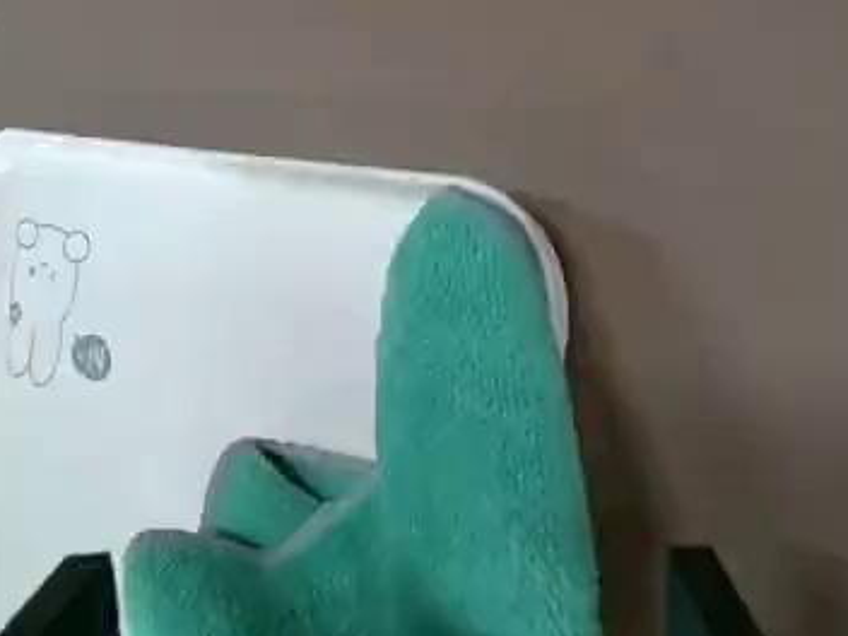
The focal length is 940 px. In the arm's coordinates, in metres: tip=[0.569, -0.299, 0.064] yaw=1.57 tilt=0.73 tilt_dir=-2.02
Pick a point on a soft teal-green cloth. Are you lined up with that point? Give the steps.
Soft teal-green cloth: pixel (381, 634)
Going straight down, the gripper lands at: (504, 534)
Error right in the picture ~ -0.033 m
Error up in the picture ~ -0.023 m
Picture right, in the arm's axes = (cos(yaw), sin(yaw)) = (cos(1.57), sin(1.57)) = (0.001, 1.000)
Picture up, in the arm's axes = (-sin(yaw), cos(yaw)) = (-1.000, 0.001)
Move = error right * picture right + error up * picture up = -0.033 * (0.001, 1.000) + (-0.023) * (-1.000, 0.001) = (0.023, -0.033) m
New position = tip + move = (0.569, -0.299) + (0.023, -0.033) = (0.592, -0.332) m
Distance to move = sqrt(0.023**2 + (-0.033)**2) = 0.040 m
Lined up (within 0.02 m)? 0.040 >= 0.02, so no
